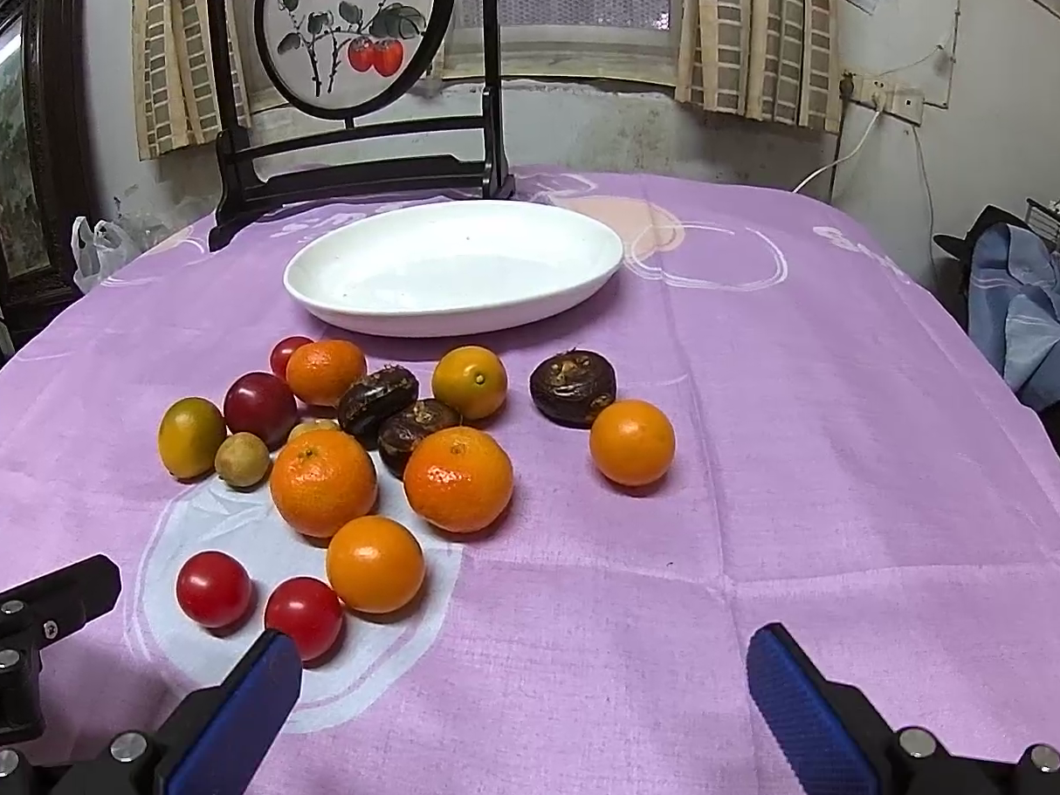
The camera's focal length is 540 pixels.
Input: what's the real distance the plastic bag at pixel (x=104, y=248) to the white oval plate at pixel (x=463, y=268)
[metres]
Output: 1.123 m
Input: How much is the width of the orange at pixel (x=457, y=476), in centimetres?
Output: 4.3 cm
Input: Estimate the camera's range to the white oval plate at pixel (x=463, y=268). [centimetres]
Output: 41.2 cm
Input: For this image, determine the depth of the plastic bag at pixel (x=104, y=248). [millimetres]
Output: 889 mm
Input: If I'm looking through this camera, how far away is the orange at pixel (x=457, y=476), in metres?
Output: 0.203 m
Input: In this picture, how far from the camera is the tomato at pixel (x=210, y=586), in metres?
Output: 0.171 m
